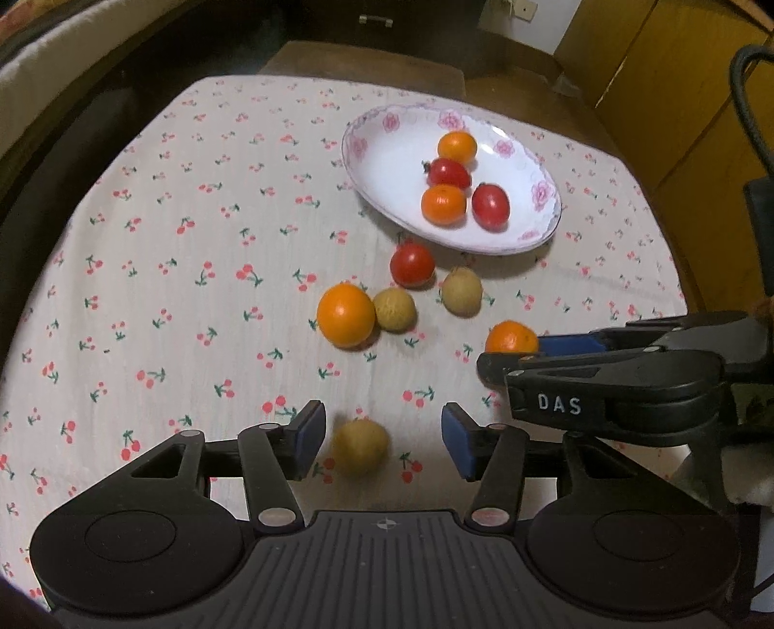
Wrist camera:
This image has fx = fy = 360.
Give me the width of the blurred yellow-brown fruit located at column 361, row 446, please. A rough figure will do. 3cm
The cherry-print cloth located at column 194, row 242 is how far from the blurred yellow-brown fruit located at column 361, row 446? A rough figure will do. 18cm
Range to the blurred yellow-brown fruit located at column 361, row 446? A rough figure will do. 17cm
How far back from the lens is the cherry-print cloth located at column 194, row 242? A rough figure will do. 22cm
